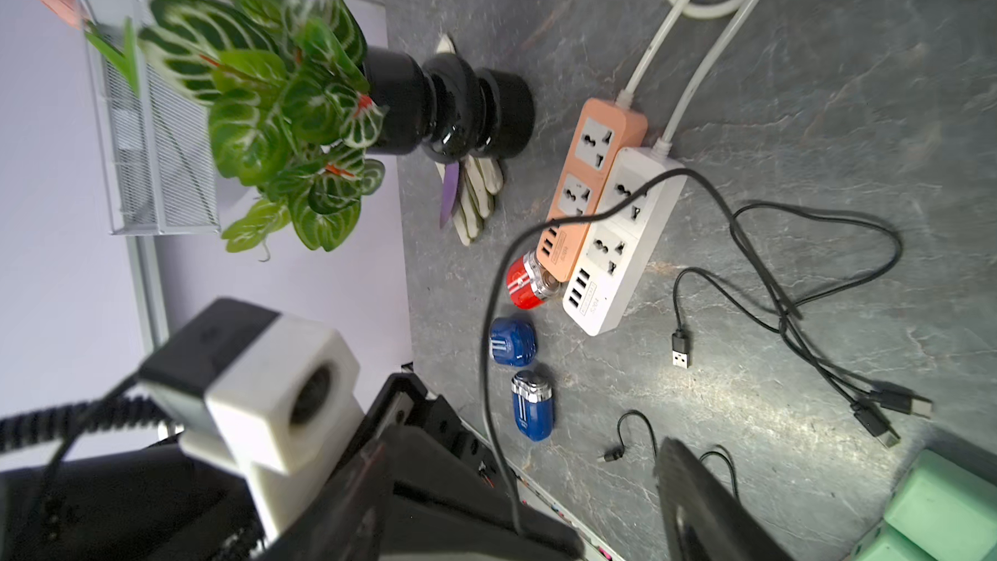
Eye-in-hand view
how far ahead of the gripper tips is the white power strip near <619, 240> along its axis
(Unit: centimetres)
Answer:
About 21.8 centimetres.
The orange power strip near <590, 183> is how far from the camera (centimetres)?
Answer:
About 32.4 centimetres.
For the next grasp on the white power strip near <619, 240>, shift left or shift right?
Answer:
Right.
If I wanted my jaws lined up with the orange power strip near <590, 183>, how far would I slide sideways (centimetres)?
Answer:
Right 5.8 centimetres.
